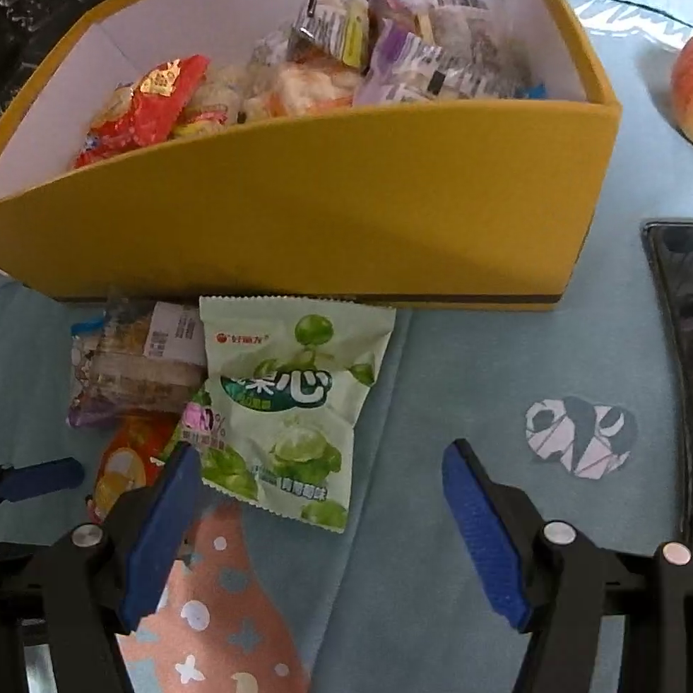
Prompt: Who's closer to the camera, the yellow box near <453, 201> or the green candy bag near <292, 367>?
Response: The yellow box

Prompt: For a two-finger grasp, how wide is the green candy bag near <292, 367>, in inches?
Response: About 3 in

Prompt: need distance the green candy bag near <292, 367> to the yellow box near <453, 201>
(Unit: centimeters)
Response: About 10 cm

